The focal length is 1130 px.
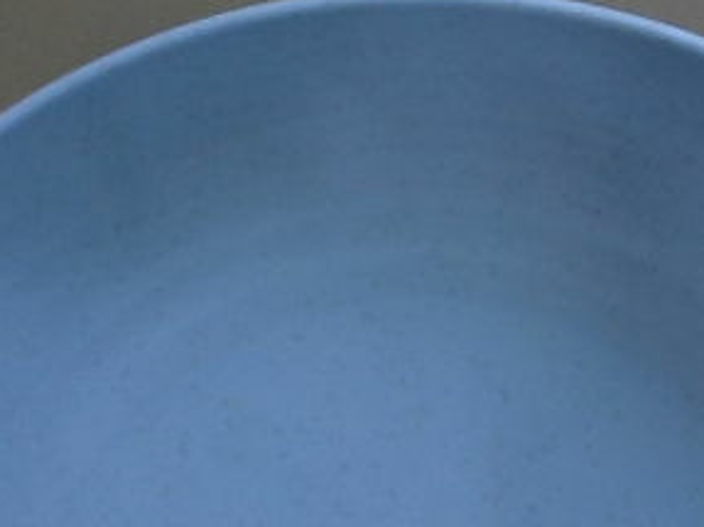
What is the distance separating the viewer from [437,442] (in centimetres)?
18.8

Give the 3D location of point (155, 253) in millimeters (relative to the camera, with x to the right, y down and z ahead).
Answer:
(-33, -2, 192)

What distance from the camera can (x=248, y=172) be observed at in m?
0.19

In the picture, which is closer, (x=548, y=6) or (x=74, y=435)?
(x=548, y=6)

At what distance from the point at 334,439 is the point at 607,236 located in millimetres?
55

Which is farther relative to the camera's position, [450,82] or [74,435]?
[74,435]

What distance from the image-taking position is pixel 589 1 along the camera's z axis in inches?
7.47

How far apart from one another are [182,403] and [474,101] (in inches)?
2.76

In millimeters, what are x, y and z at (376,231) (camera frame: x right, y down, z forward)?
(4, -5, 189)

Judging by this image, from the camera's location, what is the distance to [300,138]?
18.4 centimetres

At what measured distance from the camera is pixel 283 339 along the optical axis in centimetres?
19.2

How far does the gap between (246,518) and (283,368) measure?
0.03 m

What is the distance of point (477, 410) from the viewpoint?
18.7cm

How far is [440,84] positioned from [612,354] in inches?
2.02

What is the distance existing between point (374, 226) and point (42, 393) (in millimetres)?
62

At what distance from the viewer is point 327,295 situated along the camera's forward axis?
191 mm

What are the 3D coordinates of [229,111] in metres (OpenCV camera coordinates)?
(-0.020, -0.024, 0.181)

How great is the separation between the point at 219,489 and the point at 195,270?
0.04 metres

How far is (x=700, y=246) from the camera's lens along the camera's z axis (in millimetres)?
177

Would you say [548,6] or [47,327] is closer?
[548,6]

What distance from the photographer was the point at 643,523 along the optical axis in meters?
0.18
